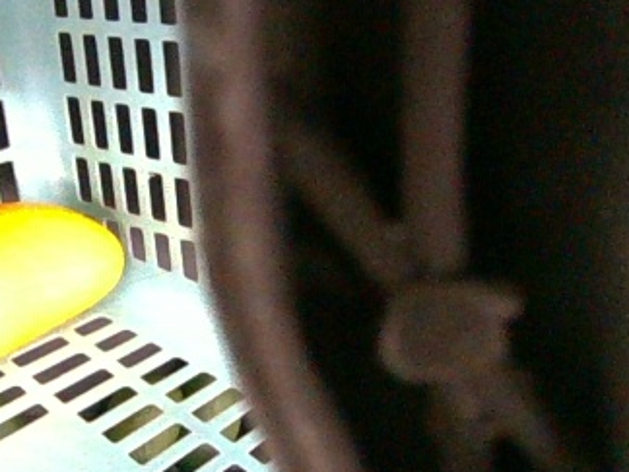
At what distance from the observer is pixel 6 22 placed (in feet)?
1.020

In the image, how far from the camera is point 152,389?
29.3 centimetres

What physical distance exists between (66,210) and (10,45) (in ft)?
0.236

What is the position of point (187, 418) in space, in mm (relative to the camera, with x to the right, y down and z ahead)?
(-46, 66, 279)

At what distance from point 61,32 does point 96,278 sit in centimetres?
10.3

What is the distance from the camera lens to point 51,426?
0.908 ft

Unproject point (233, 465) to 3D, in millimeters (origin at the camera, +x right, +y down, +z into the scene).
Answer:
(-27, 76, 258)

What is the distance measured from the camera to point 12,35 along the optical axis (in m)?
0.315

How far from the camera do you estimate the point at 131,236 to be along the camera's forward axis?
342 millimetres

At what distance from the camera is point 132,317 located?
1.069 ft

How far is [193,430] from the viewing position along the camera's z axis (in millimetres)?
275

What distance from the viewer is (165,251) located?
1.089 ft

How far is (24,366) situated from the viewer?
30.7cm

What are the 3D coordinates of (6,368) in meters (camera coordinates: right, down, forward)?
(-0.123, 0.053, 0.306)
